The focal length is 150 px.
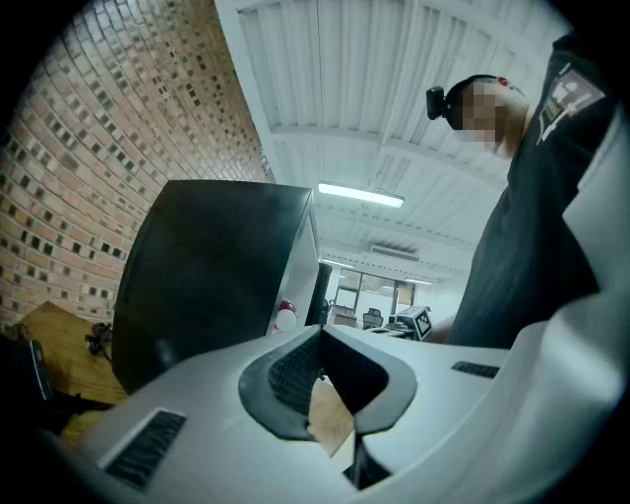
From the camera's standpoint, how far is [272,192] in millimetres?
192

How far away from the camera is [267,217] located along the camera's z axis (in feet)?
0.58

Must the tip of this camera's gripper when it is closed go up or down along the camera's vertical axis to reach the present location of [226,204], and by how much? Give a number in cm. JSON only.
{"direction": "up", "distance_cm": 12.1}

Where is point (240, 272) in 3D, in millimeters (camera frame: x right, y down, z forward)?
(-81, 22, 149)

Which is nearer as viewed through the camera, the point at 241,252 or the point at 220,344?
the point at 220,344

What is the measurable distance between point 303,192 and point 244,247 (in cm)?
10.3

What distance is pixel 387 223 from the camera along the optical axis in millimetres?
3364

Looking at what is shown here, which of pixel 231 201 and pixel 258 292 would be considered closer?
pixel 258 292

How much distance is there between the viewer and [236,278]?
5.76 inches

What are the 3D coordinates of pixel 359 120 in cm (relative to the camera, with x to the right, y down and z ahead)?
(55.7, -168.9, 150.3)

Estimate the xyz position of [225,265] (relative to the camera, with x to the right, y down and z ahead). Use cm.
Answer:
(-10.2, 1.6, 15.2)

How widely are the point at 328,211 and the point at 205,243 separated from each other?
3.51 metres

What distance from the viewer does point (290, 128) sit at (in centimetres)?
181.4

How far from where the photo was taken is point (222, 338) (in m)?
0.12

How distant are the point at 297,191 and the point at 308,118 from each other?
2.27 m

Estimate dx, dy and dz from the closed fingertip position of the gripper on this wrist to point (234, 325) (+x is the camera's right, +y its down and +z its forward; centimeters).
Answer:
(-8.8, 1.9, 1.7)

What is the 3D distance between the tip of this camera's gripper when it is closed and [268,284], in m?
0.07

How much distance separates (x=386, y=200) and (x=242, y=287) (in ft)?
8.19

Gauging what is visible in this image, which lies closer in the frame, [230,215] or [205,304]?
[205,304]

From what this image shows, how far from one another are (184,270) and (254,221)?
0.11 metres

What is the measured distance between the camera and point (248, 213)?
18.0 cm

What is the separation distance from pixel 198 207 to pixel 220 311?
6.53 inches

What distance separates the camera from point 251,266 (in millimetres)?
151

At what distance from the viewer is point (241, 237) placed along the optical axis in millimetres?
166
